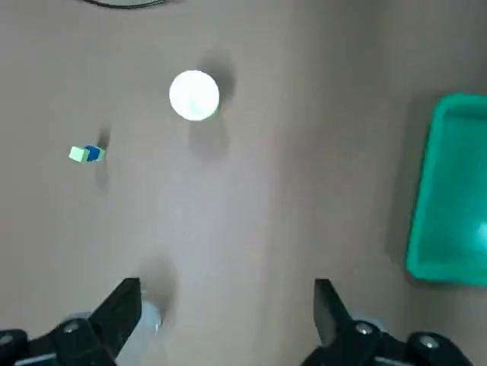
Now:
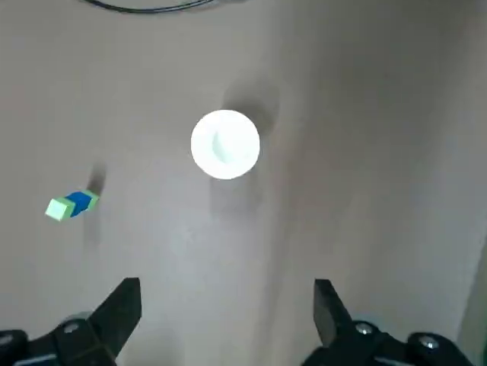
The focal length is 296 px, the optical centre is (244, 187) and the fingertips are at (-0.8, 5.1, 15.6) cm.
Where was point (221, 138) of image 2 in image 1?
[190, 90]
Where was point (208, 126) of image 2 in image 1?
[181, 82]
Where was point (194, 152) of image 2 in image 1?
[173, 102]
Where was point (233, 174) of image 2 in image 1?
[202, 116]
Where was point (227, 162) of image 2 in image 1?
[196, 107]
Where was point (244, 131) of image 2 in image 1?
[206, 84]
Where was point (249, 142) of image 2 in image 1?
[210, 92]
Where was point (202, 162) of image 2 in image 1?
[179, 109]
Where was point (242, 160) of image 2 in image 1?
[207, 106]
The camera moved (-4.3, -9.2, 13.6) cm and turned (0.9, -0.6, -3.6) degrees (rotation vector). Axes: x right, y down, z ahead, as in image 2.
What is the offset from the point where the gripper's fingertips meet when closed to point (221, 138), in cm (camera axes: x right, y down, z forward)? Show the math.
Same point in image 1: (190, 90)
Lens distortion: small
With the camera's turn undone = (190, 90) rotated by (-0.9, 0.6, 3.6) degrees = (199, 92)
Disparity in y = 92 − 138 = -46 px
Pixels from centre = 92 − 187 = -95 px
Depth = (focal length × move down − pixels from centre × move ahead) ÷ disparity = (296 × (-9.2) − (-95) × 13.6) ÷ (-46) = (-2723.2 − (-1292)) ÷ (-46) = -1431.2 ÷ (-46) = 31.1 cm
Right of the camera = (x − centre x) × depth ÷ focal length = (221 − 244) × 31.1 ÷ 296 = -2.4 cm
Down from the camera = (y − centre y) × depth ÷ focal length = (138 − 187) × 31.1 ÷ 296 = -5.1 cm
From the fingertips = (right, down, depth) − fingertips = (-2.4, -5.1, 31.1) − (-0.8, 5.1, 15.6) = (-1.6, -10.2, 15.5) cm
Between the fingers? no
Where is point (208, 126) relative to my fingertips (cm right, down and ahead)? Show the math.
Same point in image 1: (181, 82)
Lens distortion: small
With the camera's turn undone = (181, 82) rotated by (-0.9, 0.6, 3.6) degrees = (191, 84)
Disparity in y = 84 − 126 = -42 px
Pixels from centre = 84 − 187 = -103 px
Depth = (focal length × move down − pixels from centre × move ahead) ÷ disparity = (296 × (-9.2) − (-103) × 13.6) ÷ (-42) = (-2723.2 − (-1400.8)) ÷ (-42) = -1322.4 ÷ (-42) = 31.5 cm
Right of the camera = (x − centre x) × depth ÷ focal length = (208 − 244) × 31.5 ÷ 296 = -3.8 cm
Down from the camera = (y − centre y) × depth ÷ focal length = (126 − 187) × 31.5 ÷ 296 = -6.5 cm
From the fingertips = (right, down, depth) − fingertips = (-3.8, -6.5, 31.5) − (-0.8, 5.1, 15.6) = (-3.0, -11.6, 15.9) cm
Between the fingers? no
